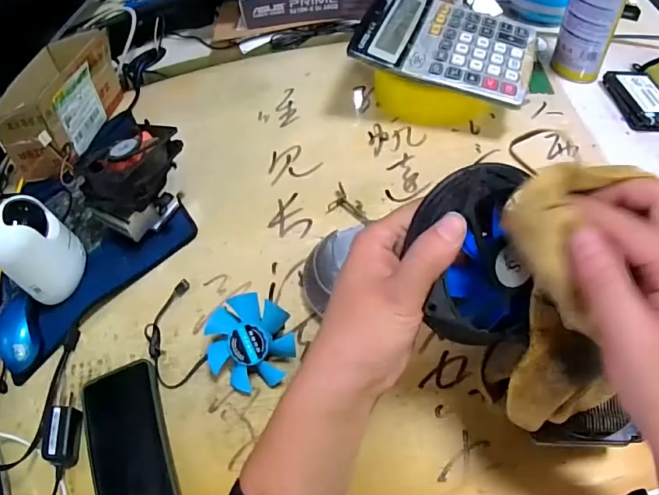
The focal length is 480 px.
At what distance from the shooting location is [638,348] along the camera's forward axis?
162 millimetres

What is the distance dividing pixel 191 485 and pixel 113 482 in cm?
48.5

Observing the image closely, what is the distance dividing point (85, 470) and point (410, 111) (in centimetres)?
46.1

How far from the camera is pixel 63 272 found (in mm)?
414

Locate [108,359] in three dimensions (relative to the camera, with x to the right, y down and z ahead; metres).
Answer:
(-0.207, 0.087, 0.395)

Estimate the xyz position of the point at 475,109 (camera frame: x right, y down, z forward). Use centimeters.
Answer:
(15.0, -15.7, 49.5)

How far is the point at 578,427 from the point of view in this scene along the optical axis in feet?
0.86

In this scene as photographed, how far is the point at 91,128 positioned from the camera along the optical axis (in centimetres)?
55.7

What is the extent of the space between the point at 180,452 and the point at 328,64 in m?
0.47

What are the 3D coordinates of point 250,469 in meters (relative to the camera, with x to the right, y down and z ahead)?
(-0.049, 0.119, 0.246)

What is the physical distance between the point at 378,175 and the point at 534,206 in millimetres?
275

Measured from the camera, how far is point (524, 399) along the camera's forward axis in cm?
25.1

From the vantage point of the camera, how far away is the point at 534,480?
0.29 metres

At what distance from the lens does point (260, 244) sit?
17.18 inches

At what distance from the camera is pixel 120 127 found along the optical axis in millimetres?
560

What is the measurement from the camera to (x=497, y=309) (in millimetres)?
249
